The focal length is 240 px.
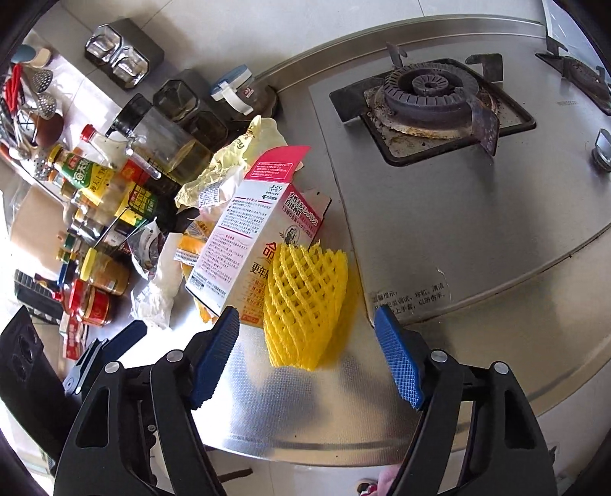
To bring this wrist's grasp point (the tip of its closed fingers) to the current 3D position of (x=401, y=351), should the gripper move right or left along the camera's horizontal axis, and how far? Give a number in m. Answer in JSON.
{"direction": "right", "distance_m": 0.035}

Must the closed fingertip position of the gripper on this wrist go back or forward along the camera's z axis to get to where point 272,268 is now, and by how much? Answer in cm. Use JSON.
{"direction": "forward", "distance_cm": 3.3}

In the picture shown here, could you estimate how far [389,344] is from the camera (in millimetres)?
90

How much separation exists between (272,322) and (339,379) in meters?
0.063

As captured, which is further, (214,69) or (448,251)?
(214,69)

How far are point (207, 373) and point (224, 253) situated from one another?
10.7 cm

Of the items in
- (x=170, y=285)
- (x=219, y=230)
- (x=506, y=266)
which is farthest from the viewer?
(x=170, y=285)

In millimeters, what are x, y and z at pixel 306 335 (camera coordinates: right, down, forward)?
(1, 53, 141)

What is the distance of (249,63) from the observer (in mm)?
354

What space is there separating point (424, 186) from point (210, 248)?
0.178 metres

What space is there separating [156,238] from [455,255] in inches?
14.19

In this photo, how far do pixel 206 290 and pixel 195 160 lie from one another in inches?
10.04

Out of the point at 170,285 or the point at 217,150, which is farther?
the point at 217,150

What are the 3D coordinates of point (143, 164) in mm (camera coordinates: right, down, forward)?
(-229, -122, 259)

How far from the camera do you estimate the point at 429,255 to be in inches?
5.66

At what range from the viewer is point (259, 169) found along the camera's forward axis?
0.191 meters

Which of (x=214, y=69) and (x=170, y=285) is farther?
(x=214, y=69)

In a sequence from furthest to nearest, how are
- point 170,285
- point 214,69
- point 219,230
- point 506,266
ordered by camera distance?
point 214,69
point 170,285
point 219,230
point 506,266

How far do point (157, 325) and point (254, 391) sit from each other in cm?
16.7

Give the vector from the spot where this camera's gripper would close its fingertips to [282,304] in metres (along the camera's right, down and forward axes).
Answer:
(-0.015, -0.002, 0.019)

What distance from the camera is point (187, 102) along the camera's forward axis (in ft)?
1.077

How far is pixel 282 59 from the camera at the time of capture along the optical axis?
0.358m

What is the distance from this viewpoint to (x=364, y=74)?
281mm

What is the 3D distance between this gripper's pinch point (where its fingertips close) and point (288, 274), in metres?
0.031

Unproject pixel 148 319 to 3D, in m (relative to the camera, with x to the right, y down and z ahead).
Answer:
(-0.198, 0.087, 0.240)

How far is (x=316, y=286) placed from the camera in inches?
5.83

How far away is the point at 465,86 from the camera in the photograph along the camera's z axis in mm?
159
